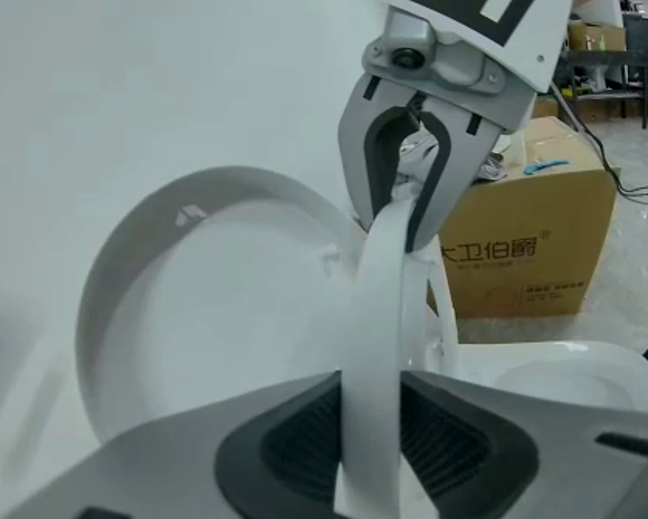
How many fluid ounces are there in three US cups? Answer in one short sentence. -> Three US cups hold 24 US fluid ounces.
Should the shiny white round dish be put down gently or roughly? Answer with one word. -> Gently
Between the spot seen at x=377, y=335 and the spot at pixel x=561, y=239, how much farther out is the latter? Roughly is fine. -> approx. 40 cm
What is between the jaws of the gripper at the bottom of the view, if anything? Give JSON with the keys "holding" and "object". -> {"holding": true, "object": "a smooth, curved white piece that looks like dishware seen edge-on"}
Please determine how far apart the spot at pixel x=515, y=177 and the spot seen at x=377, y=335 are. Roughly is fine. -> approx. 67 cm
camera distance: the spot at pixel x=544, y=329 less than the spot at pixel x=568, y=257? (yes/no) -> no
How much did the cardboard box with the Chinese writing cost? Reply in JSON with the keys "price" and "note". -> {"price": null, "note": "The photo can't show what the box cost."}
